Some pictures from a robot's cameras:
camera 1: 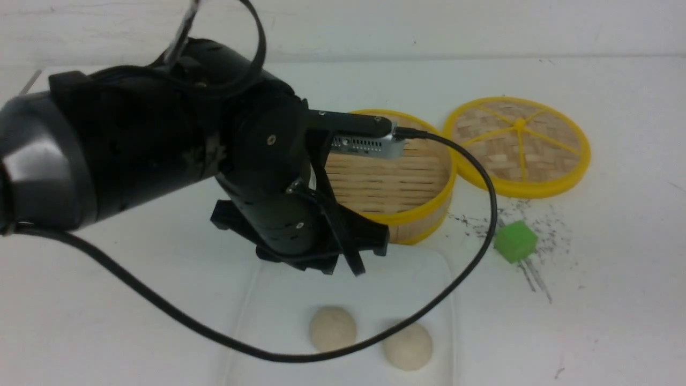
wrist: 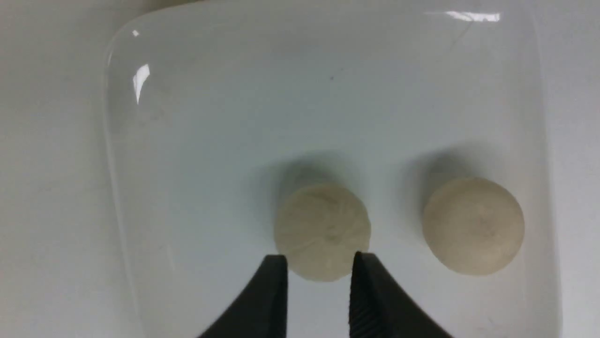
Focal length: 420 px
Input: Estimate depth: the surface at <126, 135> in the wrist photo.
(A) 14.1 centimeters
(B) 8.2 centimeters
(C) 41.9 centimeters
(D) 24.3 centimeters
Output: D
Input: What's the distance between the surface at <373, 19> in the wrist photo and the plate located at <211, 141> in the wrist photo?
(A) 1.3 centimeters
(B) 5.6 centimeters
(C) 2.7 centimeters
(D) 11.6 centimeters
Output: D
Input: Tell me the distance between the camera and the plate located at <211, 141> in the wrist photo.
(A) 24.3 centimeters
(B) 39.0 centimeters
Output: A
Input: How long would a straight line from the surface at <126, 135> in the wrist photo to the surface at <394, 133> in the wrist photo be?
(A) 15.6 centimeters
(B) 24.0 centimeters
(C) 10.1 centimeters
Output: A
